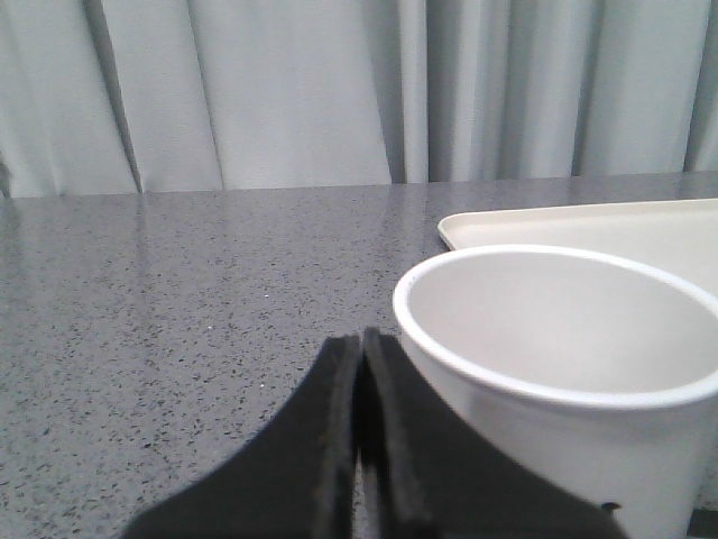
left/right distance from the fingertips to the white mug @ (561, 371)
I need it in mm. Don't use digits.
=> Right seventy-five millimetres
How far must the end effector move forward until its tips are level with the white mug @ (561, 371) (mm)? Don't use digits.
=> Seventy-seven millimetres
